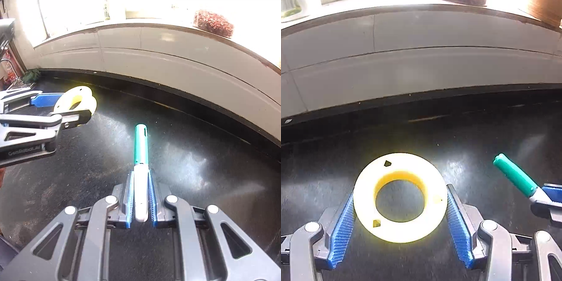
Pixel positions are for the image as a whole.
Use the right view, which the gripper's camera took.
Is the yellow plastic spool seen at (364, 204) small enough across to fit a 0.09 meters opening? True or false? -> True
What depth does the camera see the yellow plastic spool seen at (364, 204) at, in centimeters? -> 10.6 centimeters
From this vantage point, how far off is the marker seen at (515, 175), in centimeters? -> 13.8 centimeters
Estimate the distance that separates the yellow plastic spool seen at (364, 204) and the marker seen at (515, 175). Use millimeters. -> 122 millimeters
